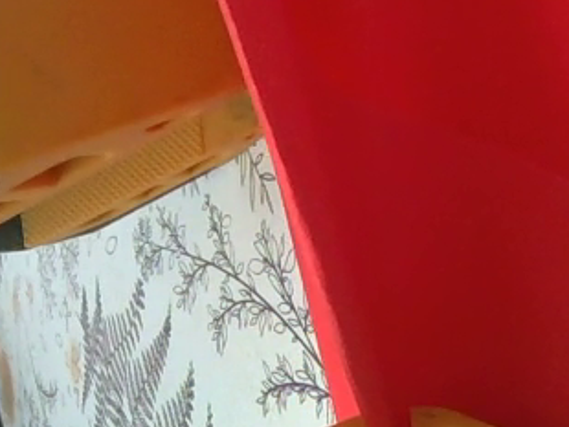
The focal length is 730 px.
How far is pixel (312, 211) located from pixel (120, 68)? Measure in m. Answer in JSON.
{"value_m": 0.028}
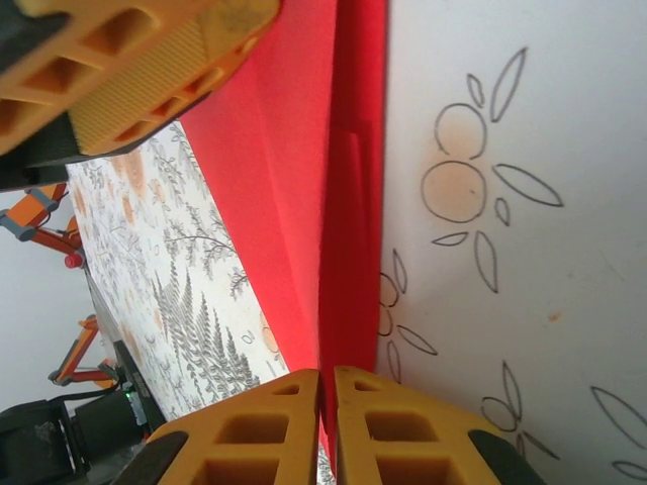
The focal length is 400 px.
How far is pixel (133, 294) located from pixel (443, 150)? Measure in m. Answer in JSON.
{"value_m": 0.336}
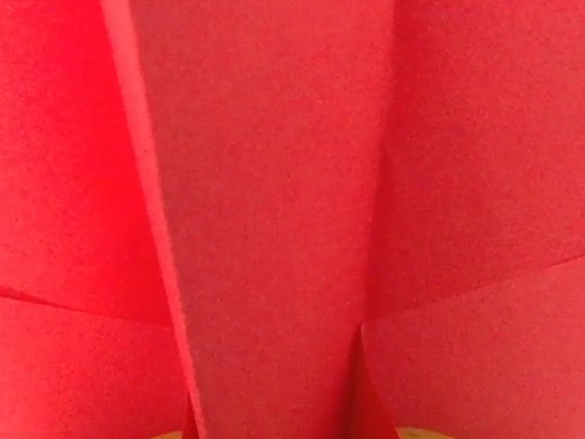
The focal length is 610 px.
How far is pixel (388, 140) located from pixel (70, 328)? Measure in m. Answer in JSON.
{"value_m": 0.050}
